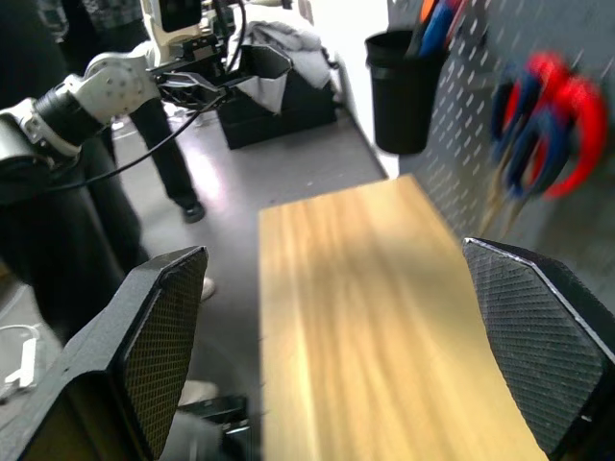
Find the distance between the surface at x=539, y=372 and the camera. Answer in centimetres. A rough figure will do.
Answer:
7 centimetres
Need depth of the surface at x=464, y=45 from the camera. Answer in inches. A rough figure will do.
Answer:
14 inches
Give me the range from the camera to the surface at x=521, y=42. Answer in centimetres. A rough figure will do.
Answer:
28 centimetres
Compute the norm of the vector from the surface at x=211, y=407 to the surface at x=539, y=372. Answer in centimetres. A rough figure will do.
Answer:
108 centimetres
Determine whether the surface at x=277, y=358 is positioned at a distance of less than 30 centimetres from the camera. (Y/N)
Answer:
N
